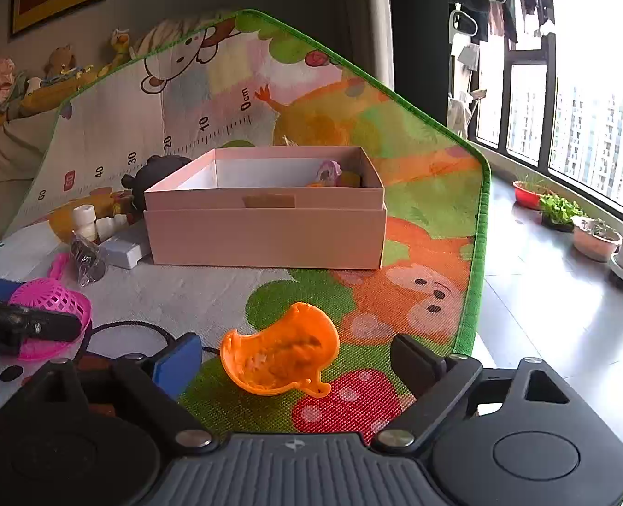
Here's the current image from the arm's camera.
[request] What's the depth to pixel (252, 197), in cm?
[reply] 25 cm
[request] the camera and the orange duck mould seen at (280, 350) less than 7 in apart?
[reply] yes
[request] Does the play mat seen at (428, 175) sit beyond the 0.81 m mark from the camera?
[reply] no
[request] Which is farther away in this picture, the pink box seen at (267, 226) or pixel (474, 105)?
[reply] pixel (474, 105)
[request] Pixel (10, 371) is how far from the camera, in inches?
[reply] 6 in
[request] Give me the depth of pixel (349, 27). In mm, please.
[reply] 911 mm
